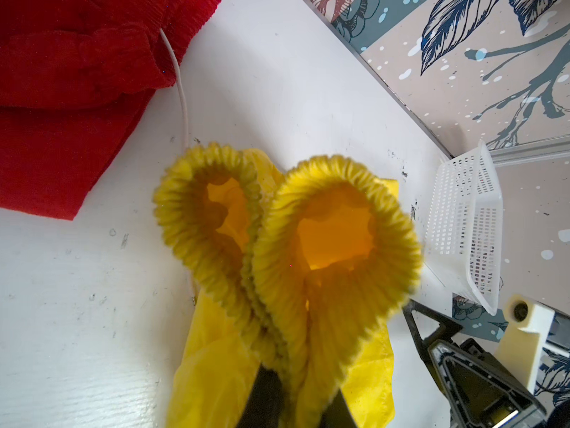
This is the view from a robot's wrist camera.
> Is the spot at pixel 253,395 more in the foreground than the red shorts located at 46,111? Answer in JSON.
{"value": true}
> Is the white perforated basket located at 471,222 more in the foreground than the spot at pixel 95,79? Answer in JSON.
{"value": false}
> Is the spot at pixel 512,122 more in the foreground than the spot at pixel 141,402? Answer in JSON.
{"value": false}
